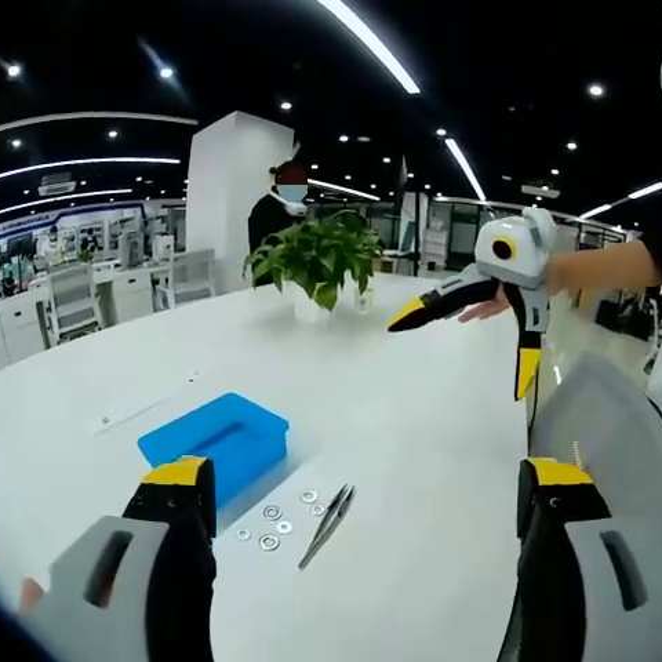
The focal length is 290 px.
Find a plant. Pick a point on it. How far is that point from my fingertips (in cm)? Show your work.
Where the fingertips would meet: at (372, 469), depth: about 11.6 cm
Plant: at (313, 254), depth: about 72.8 cm
Ahead = object depth - fingertip depth = 72.8 - 11.6 = 61.2 cm
Right of the fingertips: about -13.5 cm
Down from the fingertips: about -26.1 cm
Total distance = sqrt(ahead^2 + right^2 + down^2) = sqrt(61.2^2 + (-13.5)^2 + (-26.1)^2) = 67.9 cm
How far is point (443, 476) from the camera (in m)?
0.324
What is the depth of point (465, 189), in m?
5.204
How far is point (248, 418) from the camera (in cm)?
37.4
